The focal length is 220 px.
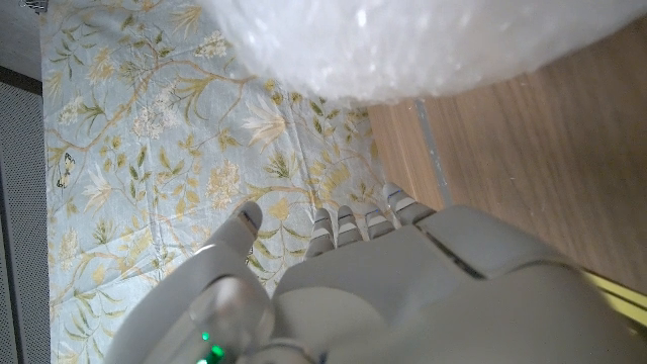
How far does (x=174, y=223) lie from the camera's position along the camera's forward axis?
0.463 m

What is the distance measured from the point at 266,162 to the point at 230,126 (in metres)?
0.112

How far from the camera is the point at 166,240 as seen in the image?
46.2 centimetres

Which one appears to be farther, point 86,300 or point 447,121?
point 86,300

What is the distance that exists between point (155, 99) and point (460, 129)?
2.059 feet

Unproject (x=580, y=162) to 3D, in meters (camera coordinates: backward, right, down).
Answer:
(-0.111, 0.129, -0.012)

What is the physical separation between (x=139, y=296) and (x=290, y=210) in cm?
34.8

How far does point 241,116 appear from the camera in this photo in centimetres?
49.7

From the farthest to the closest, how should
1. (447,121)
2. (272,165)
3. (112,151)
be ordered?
(112,151), (272,165), (447,121)

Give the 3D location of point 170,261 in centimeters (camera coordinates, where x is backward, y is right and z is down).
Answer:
(-45.3, -29.9, 13.6)

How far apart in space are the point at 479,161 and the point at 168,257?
21.04 inches

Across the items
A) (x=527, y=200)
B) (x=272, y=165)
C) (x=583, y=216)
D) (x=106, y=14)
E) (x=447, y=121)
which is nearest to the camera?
(x=583, y=216)

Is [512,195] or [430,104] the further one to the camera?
[430,104]

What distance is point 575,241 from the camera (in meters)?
0.121

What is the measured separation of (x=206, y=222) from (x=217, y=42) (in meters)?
0.403

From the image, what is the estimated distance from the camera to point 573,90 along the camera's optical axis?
0.350ft

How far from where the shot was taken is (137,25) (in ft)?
1.986

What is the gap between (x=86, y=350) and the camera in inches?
18.75

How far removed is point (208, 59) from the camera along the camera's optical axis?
541 millimetres

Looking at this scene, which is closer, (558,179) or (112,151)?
(558,179)

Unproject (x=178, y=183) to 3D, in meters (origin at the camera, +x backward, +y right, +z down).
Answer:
(-0.478, -0.298, -0.009)

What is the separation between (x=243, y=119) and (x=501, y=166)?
464 mm

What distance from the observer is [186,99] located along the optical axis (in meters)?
0.520
